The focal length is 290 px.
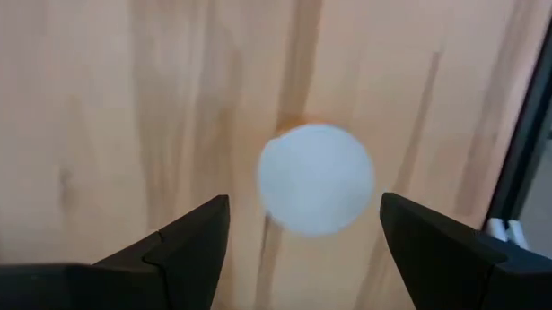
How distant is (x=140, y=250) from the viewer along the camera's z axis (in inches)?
2.55

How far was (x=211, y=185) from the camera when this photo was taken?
17.9 centimetres

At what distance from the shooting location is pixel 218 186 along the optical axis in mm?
179

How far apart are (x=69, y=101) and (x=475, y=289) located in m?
0.203

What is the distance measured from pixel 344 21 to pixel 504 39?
0.091m

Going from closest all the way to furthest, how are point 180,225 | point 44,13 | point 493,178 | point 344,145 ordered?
point 180,225 → point 344,145 → point 44,13 → point 493,178

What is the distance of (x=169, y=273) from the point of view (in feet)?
0.201

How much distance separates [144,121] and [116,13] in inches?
2.33

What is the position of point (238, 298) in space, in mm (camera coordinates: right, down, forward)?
(-26, 98, 197)

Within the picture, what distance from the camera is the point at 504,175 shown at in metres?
0.176

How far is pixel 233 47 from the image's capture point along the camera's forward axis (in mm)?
161

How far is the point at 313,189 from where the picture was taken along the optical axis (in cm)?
11.9

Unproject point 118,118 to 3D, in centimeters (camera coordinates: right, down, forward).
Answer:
(-9.2, -2.1, 17.0)

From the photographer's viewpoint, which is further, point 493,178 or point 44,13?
point 493,178

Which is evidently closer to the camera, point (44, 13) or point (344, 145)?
point (344, 145)

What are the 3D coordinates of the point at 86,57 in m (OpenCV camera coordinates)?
(-0.106, -0.055, 0.162)

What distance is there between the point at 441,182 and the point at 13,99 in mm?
259

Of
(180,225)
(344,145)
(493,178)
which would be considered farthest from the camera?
(493,178)

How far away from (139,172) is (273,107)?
0.297 ft

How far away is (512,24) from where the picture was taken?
0.158 metres

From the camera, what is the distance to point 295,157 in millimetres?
117

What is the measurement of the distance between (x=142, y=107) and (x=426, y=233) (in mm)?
157
